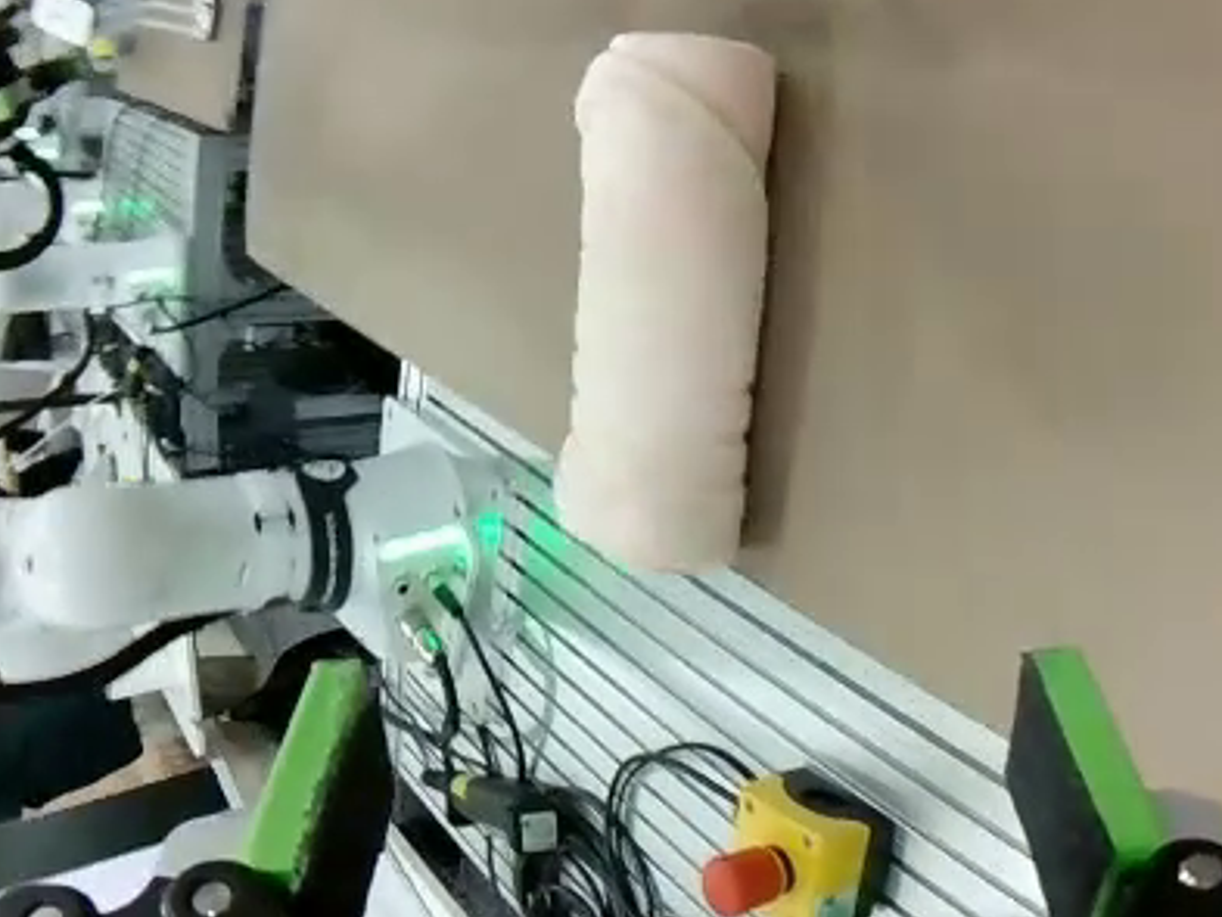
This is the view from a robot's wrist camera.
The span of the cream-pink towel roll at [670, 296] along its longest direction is 213 mm.
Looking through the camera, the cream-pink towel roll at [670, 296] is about 429 mm away.
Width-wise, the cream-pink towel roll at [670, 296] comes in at 74 mm.
